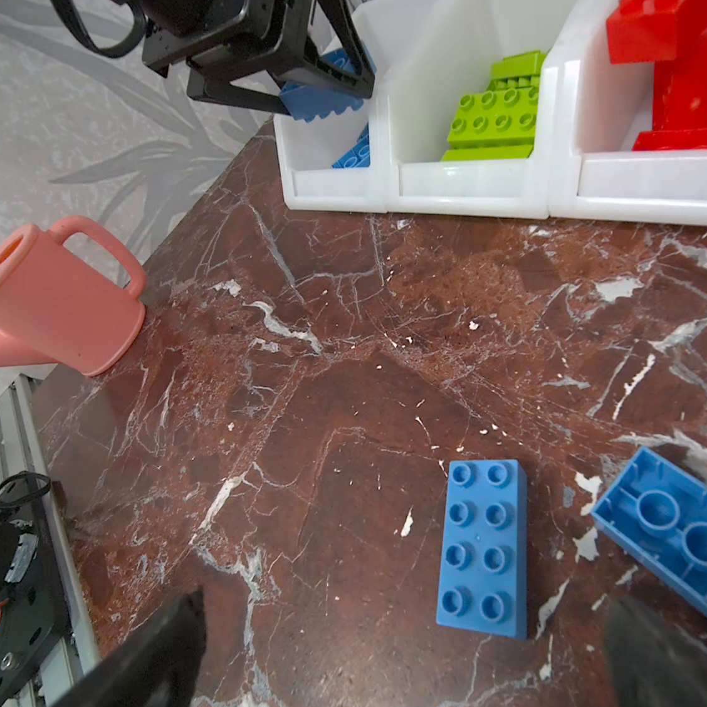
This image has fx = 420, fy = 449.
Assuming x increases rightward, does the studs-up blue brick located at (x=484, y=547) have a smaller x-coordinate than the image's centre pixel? no
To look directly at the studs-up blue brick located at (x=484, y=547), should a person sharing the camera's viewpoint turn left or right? right
